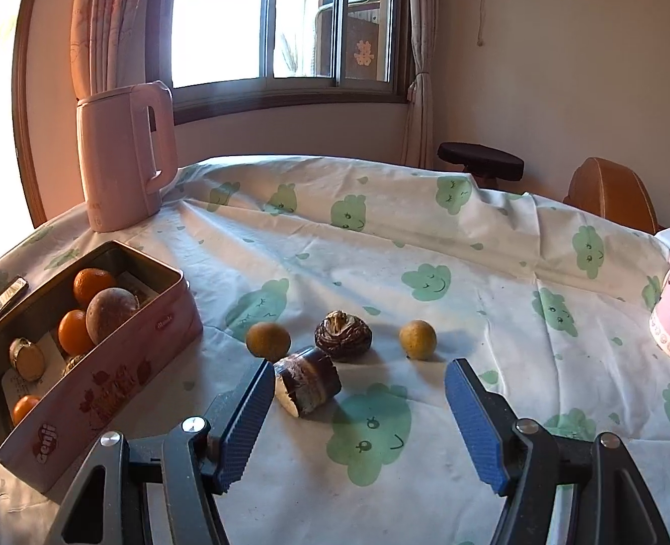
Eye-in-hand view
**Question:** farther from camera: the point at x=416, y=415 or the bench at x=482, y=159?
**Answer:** the bench at x=482, y=159

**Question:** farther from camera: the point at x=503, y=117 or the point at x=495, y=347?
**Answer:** the point at x=503, y=117

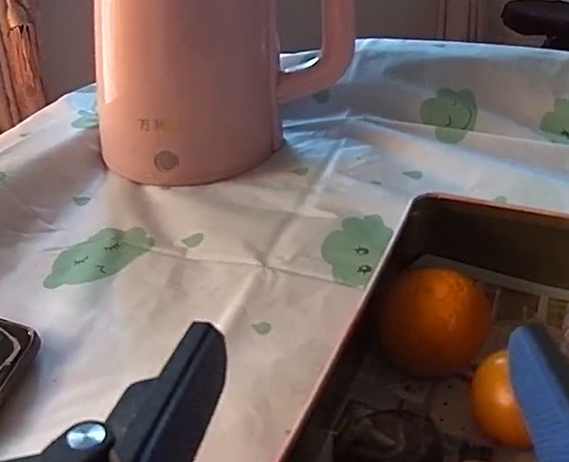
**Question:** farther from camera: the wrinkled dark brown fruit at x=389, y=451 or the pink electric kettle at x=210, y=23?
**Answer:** the pink electric kettle

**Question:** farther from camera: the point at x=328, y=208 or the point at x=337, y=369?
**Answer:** the point at x=328, y=208

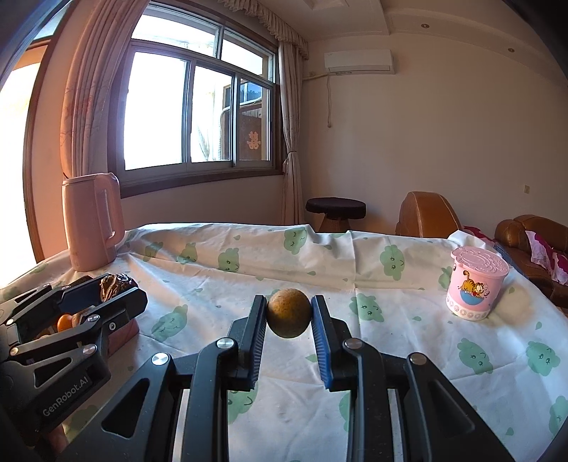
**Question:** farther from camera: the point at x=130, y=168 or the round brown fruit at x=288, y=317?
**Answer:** the point at x=130, y=168

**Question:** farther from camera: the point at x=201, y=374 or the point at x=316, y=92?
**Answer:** the point at x=316, y=92

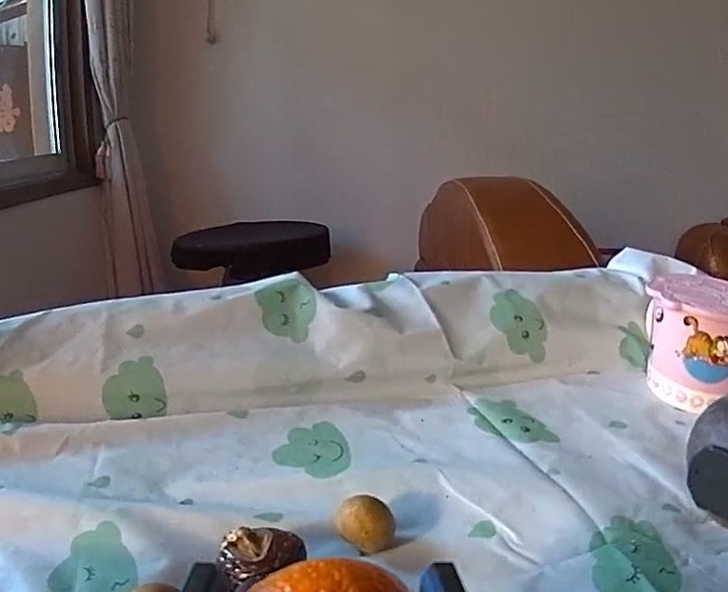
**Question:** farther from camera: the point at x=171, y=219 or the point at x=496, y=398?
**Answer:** the point at x=171, y=219

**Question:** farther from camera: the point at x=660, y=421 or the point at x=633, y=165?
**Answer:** the point at x=633, y=165

